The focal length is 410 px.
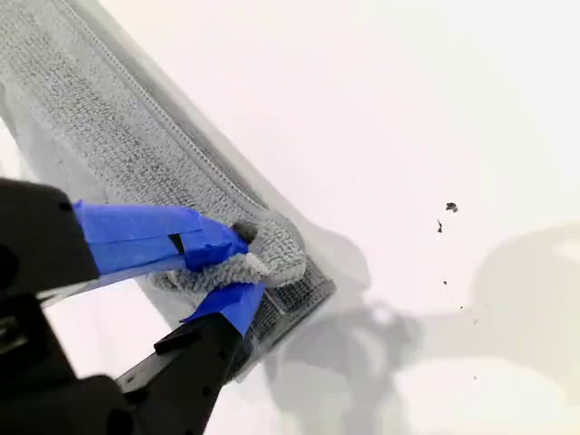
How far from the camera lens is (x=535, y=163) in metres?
0.134

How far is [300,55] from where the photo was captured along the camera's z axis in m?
0.157

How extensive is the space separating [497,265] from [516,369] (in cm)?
4.0

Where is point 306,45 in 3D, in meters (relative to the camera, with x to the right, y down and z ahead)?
(0.005, -0.065, 0.155)

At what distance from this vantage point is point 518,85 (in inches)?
5.16

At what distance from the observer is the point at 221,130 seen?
17.7cm

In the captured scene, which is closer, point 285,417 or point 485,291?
point 485,291

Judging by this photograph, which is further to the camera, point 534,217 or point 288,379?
point 288,379

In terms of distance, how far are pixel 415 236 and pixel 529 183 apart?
0.041m

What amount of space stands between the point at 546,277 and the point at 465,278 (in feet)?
0.084

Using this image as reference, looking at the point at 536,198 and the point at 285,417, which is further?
the point at 285,417

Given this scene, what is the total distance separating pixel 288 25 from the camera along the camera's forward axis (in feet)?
0.512

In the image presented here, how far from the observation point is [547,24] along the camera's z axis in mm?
123

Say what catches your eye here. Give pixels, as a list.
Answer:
- towel (109,136)

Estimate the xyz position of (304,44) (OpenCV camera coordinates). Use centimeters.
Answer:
(0.4, -6.5, 15.5)

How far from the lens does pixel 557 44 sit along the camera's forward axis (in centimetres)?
12.3

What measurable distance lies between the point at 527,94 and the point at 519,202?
0.035 meters

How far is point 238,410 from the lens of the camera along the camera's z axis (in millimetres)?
213
